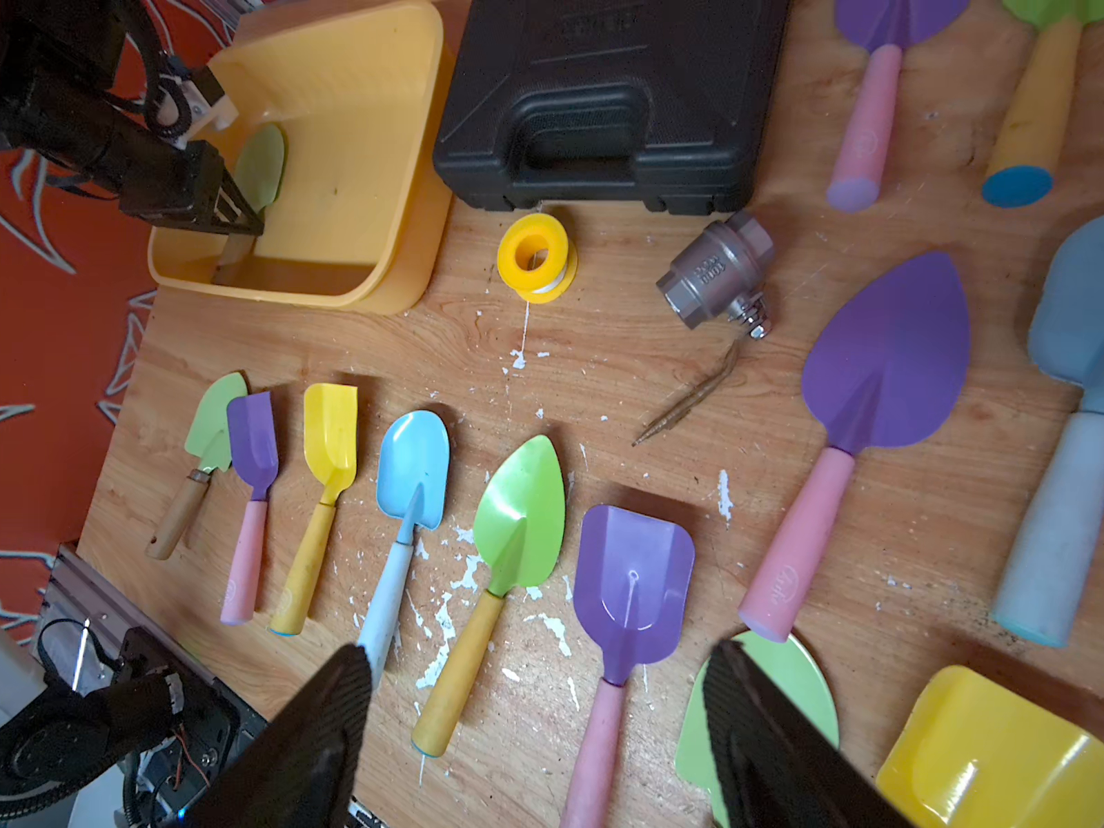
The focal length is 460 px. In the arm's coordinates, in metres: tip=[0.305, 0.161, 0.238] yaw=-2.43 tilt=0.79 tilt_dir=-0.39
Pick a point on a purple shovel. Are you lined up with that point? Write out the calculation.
Purple shovel: pixel (891, 355)
Spot straight below the gripper: (685, 570)
Offset right in the image ~ 0.118 m
Offset up in the image ~ 0.114 m
Image right, in the arm's axes = (cos(yaw), sin(yaw)) = (cos(-2.43), sin(-2.43)) = (-0.757, -0.653)
Image up, in the arm's axes = (-sin(yaw), cos(yaw)) = (0.653, -0.757)
Move = offset right * image right + offset up * image up = 0.118 * (-0.757, -0.653) + 0.114 * (0.653, -0.757) = (-0.015, -0.163) m
New position = tip + move = (0.305, 0.161) + (-0.015, -0.163) = (0.290, -0.002) m
Length of the move = sqrt((-0.015)**2 + (-0.163)**2) = 0.164 m
Lined up (within 0.02 m)? 0.164 >= 0.02, so no
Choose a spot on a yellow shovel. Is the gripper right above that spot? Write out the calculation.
Yellow shovel: pixel (329, 401)
Spot straight below the gripper: (685, 570)
Offset right in the image ~ -0.308 m
Offset up in the image ~ 0.125 m
Image right, in the arm's axes = (cos(yaw), sin(yaw)) = (cos(-2.43), sin(-2.43)) = (-0.757, -0.653)
Image up, in the arm's axes = (-sin(yaw), cos(yaw)) = (0.653, -0.757)
Move = offset right * image right + offset up * image up = -0.308 * (-0.757, -0.653) + 0.125 * (0.653, -0.757) = (0.315, 0.106) m
New position = tip + move = (0.305, 0.161) + (0.315, 0.106) = (0.620, 0.267) m
Length of the move = sqrt(0.315**2 + 0.106**2) = 0.332 m
Lined up (within 0.02 m)? 0.332 >= 0.02, so no
